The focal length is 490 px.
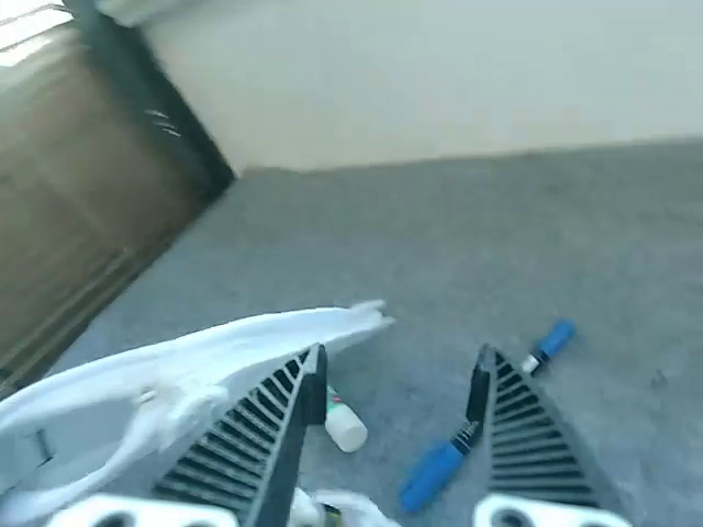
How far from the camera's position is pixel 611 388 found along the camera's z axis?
10.58 inches

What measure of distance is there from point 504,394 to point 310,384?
4.5 cm

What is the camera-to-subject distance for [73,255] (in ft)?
2.151

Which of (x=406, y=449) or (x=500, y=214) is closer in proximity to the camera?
(x=406, y=449)

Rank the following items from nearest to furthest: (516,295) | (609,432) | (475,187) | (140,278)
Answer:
(609,432) → (516,295) → (475,187) → (140,278)

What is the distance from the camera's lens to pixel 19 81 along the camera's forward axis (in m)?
0.595

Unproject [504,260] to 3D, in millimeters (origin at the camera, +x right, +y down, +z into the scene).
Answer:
(107, -3, 384)

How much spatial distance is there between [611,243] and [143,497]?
1.134 feet

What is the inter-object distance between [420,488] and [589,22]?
36.4 centimetres

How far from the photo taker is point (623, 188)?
388 mm

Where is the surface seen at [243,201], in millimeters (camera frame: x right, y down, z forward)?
(-176, -90, 710)

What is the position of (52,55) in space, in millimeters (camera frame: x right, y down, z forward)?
(-388, -258, 611)

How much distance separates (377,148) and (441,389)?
369mm

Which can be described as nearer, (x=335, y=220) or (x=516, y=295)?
(x=516, y=295)

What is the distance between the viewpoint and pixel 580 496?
0.264ft

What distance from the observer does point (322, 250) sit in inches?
20.39

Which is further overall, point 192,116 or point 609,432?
point 192,116

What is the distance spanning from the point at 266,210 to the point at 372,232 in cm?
21.0

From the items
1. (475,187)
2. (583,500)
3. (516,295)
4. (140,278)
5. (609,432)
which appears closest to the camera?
(583,500)

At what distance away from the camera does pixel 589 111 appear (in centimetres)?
44.2

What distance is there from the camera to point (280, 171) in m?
0.731

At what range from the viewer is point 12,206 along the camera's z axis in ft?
1.977

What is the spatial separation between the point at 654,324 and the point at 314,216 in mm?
383
